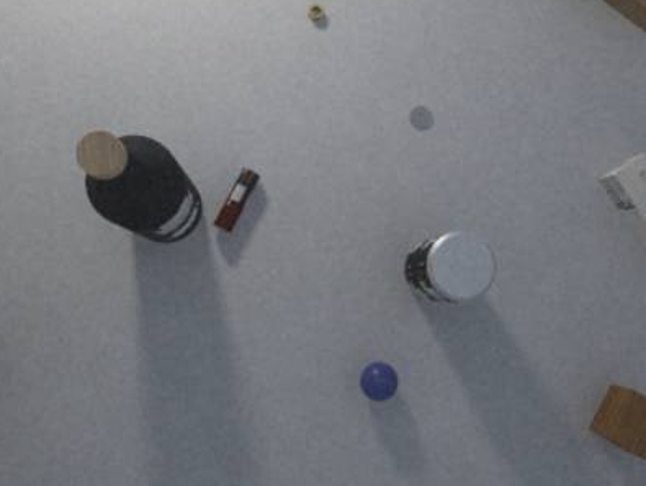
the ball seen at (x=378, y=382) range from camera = 73 centimetres
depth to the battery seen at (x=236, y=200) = 75 centimetres
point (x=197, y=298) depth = 76 centimetres
